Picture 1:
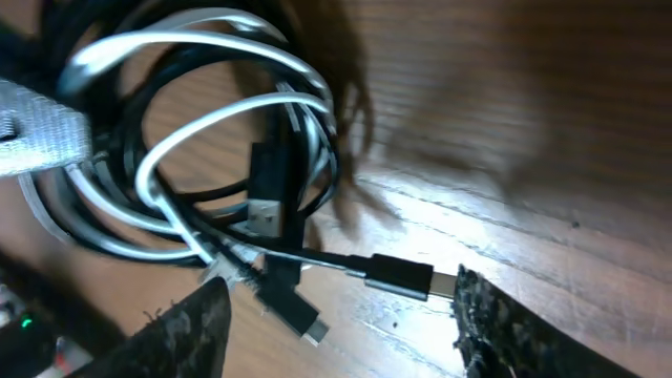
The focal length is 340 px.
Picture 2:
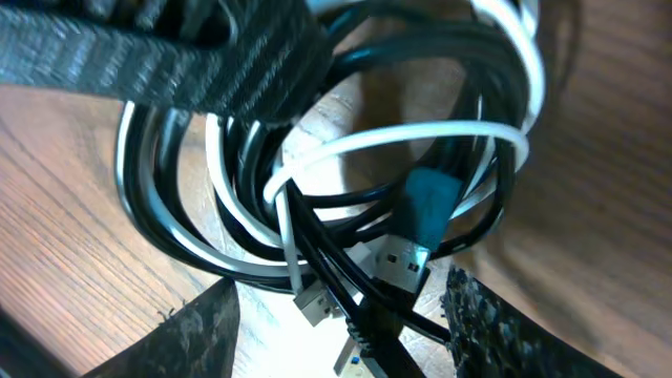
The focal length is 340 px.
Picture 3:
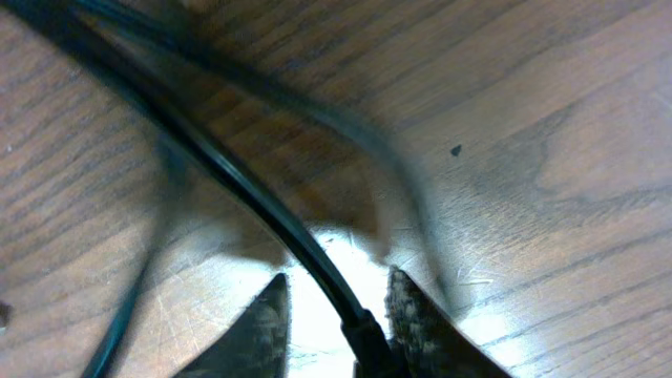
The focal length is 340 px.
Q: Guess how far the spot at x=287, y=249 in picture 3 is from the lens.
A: The spot at x=287, y=249 in picture 3 sits about 102 mm away.
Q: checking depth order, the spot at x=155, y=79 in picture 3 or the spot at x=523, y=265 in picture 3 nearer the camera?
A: Pretty sure it's the spot at x=155, y=79 in picture 3.
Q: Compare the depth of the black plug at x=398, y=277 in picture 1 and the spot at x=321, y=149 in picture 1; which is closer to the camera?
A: The black plug at x=398, y=277 in picture 1, by the look of it.
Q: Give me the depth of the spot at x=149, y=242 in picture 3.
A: That's 100 mm.
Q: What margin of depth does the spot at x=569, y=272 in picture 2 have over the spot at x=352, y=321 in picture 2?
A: The spot at x=569, y=272 in picture 2 is 21 mm farther back.
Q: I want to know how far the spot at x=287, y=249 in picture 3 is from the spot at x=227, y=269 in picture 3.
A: My estimate is 20 mm.
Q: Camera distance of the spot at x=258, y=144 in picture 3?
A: Somewhere near 92 mm.
